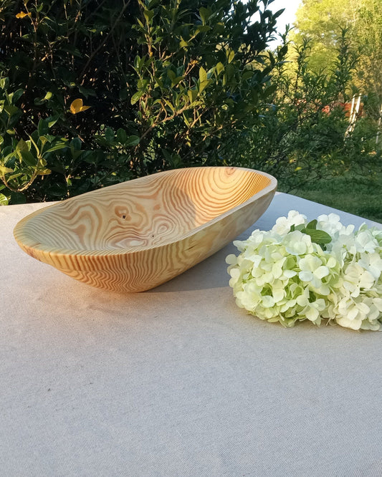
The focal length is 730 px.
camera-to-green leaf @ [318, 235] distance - 92 centimetres
